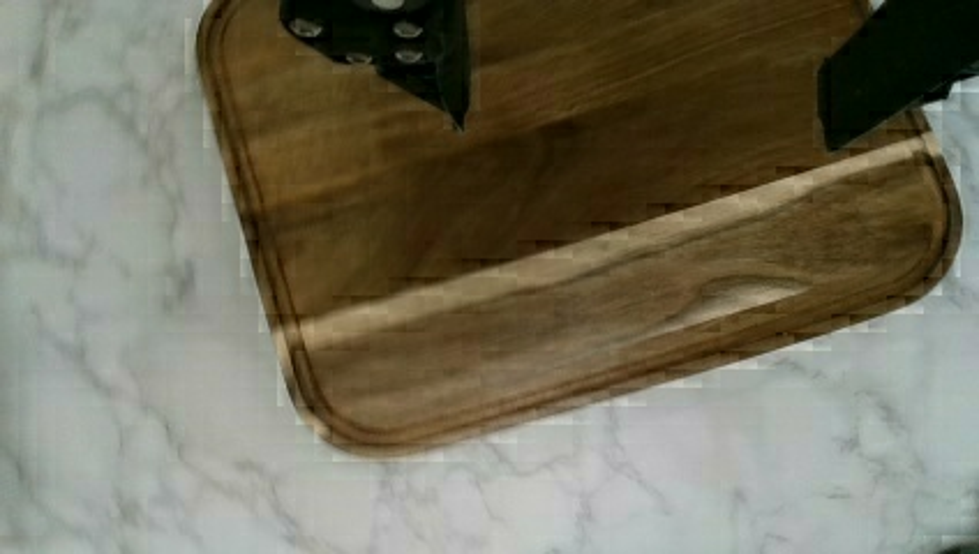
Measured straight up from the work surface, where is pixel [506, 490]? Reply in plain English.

It's 0.0cm up.

